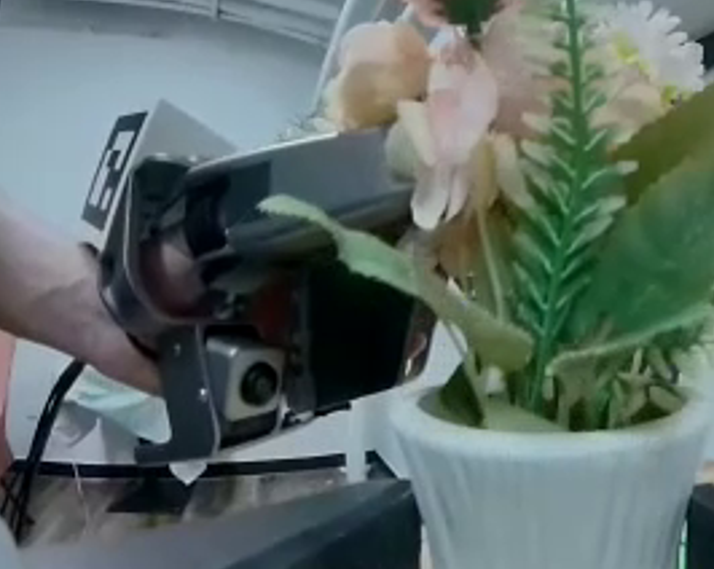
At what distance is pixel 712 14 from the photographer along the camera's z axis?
2.148 feet

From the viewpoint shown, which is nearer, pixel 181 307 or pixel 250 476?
pixel 181 307

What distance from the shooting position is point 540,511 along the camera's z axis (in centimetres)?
6.4

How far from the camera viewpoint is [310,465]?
266.4 cm

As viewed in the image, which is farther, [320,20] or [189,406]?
[320,20]

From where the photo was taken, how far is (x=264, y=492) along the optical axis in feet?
7.834

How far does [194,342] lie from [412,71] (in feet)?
0.408

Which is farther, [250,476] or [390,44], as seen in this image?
[250,476]

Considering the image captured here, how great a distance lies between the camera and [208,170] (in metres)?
0.152

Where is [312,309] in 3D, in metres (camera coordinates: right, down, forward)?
(-0.020, 0.011, 0.195)

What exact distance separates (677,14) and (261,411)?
4.092 feet

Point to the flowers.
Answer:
[524,178]

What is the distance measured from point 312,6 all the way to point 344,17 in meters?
1.215

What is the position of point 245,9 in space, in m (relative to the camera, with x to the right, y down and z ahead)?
(-0.800, -1.612, 2.399)

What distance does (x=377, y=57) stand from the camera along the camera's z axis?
11.3 centimetres

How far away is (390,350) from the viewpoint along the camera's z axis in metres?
0.188

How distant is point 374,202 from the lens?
0.400 ft

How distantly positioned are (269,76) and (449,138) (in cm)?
290.2
